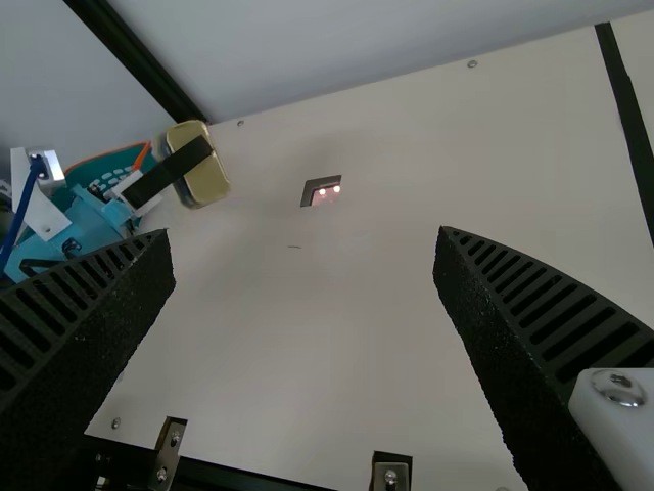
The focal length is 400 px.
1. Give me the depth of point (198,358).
54.0 cm
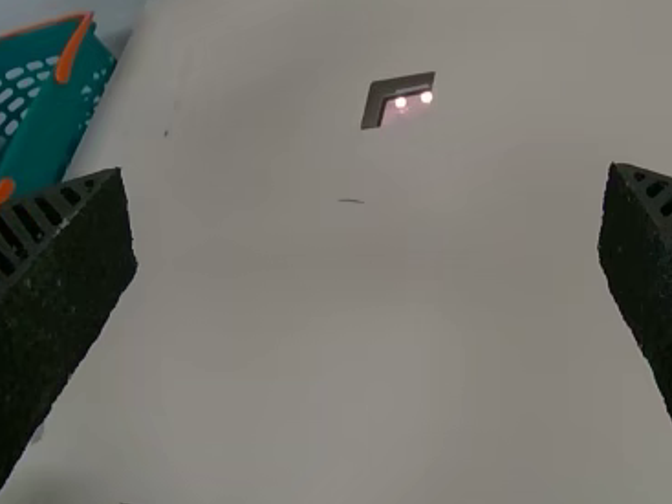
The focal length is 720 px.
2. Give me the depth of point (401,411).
46.7 cm
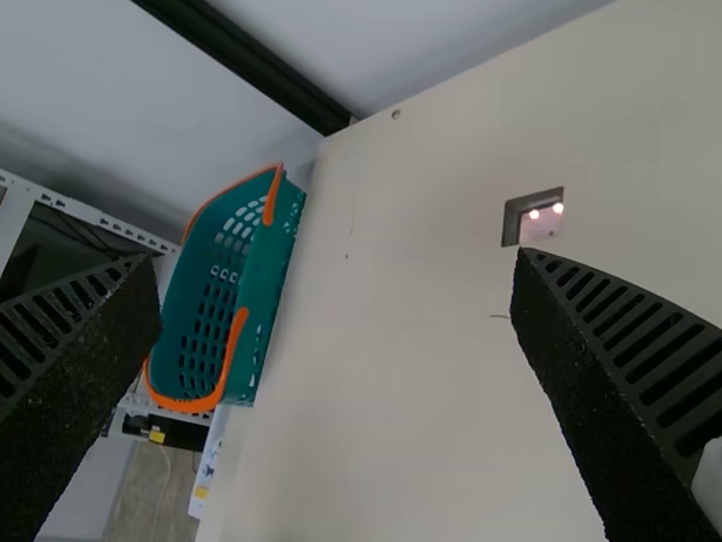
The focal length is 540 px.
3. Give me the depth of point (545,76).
55.1 cm
